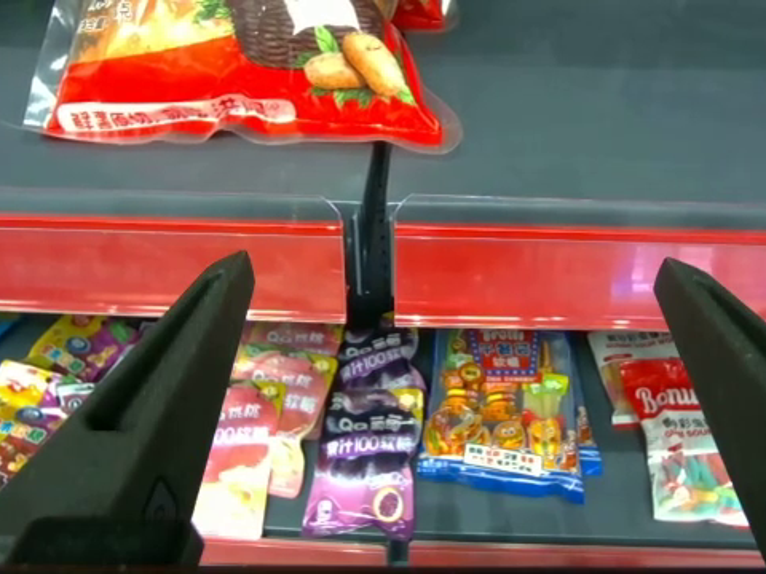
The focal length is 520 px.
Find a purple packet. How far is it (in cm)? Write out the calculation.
Pixel: (361, 491)
Edges: (358, 527), (369, 389)
Apparent size = √((369 − 358)² + (527 − 389)²) = 138 px
Real size ≈ 15.3 cm
Depth = focal length × real size / apparent size = 520 × 15.3 / 138 = 57.7 cm
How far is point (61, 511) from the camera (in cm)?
6.5
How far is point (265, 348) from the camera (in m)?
0.64
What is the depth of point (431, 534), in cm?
53.3
